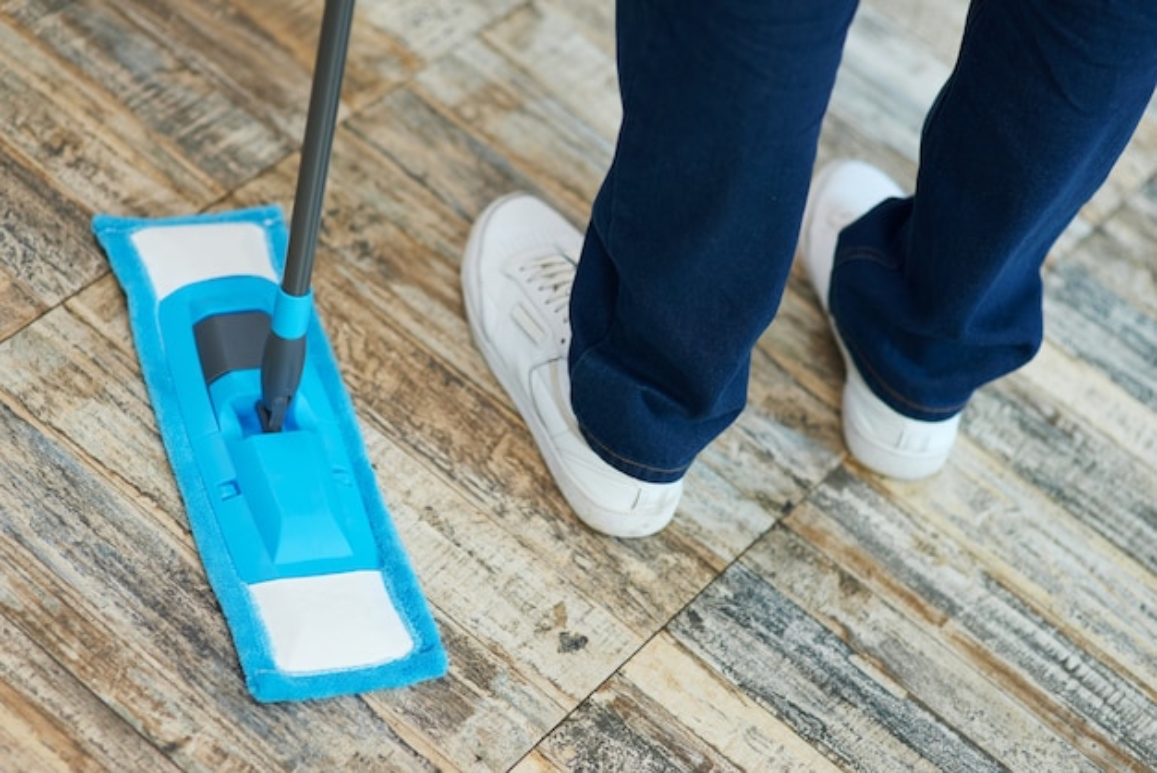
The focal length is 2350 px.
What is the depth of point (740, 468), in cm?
180.3
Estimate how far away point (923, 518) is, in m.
1.813
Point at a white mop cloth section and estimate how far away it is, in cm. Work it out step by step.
Pixel: (331, 622)
Edges: (259, 614), (409, 633)
Size in the image = √((409 - 259)² + (633 - 614)²) = 151 px
Real size ≈ 10.3 cm
Distance = focal length × real size / size in the image = 2350 × 10.3 / 151 = 160.3 cm
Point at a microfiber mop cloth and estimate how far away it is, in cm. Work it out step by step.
Pixel: (270, 485)
Edges: (167, 219), (363, 688)
Size in the image = √((363 - 167)² + (688 - 219)²) = 508 px
Real size ≈ 35.6 cm
Distance = focal length × real size / size in the image = 2350 × 35.6 / 508 = 164.7 cm
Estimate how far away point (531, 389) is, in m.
1.751
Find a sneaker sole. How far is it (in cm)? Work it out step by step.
Pixel: (529, 409)
Edges: (466, 243), (610, 535)
Size in the image = √((610 - 466)² + (535 - 243)²) = 326 px
Real size ≈ 23.7 cm
Distance = focal length × real size / size in the image = 2350 × 23.7 / 326 = 170.8 cm
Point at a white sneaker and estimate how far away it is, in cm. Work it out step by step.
Pixel: (536, 357)
Edges: (488, 209), (618, 535)
Size in the image = √((618 - 488)² + (535 - 209)²) = 351 px
Real size ≈ 26.5 cm
Distance = focal length × real size / size in the image = 2350 × 26.5 / 351 = 177.4 cm
